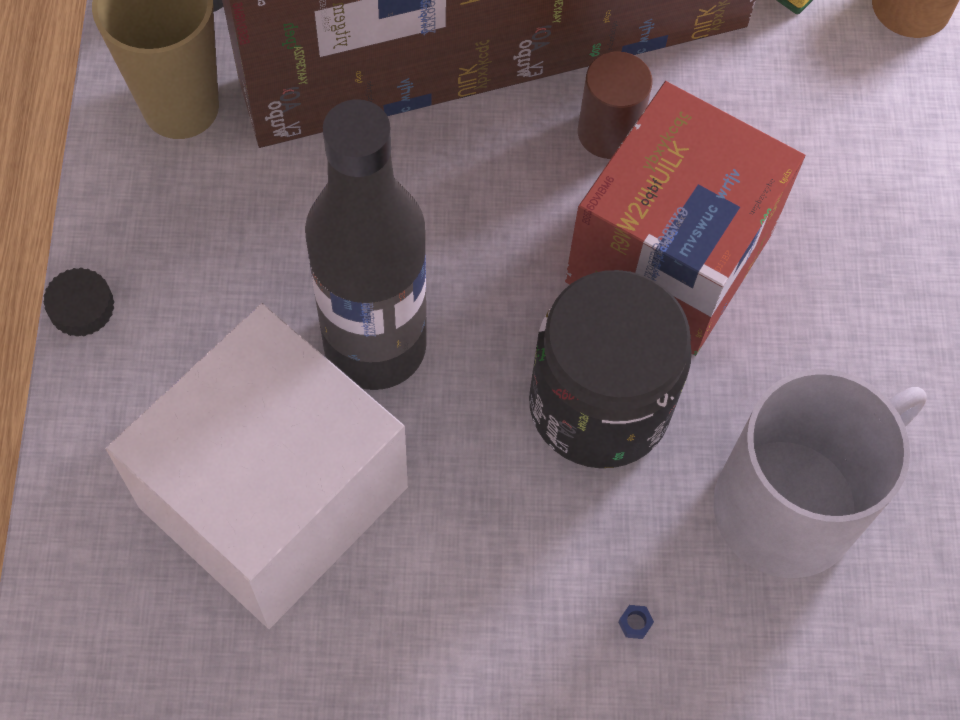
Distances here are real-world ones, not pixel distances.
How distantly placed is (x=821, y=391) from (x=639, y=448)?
10.5cm

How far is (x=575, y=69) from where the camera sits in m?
0.97

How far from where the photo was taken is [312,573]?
81.3cm

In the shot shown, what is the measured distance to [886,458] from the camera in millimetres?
791

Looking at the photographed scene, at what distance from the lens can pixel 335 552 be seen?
82.2cm

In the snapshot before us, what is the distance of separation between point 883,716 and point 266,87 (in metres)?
0.49

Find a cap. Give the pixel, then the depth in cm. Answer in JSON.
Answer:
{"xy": [79, 302], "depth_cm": 87.9}

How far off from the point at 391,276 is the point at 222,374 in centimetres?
10.2

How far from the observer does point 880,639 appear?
0.83 meters

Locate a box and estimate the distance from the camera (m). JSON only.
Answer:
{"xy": [685, 205], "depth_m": 0.825}

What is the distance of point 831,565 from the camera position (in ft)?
2.75

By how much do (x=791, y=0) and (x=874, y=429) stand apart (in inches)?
12.85

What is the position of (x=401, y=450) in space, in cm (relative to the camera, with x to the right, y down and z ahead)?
(-4.1, 4.7, 79.1)

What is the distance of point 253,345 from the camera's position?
2.560ft

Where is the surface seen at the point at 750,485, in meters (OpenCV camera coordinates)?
(0.136, 0.063, 0.769)

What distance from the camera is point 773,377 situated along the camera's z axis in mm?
887

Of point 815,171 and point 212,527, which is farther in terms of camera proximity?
point 815,171

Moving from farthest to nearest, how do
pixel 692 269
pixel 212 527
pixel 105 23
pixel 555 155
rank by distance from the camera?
1. pixel 555 155
2. pixel 105 23
3. pixel 692 269
4. pixel 212 527

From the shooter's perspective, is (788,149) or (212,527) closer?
(212,527)
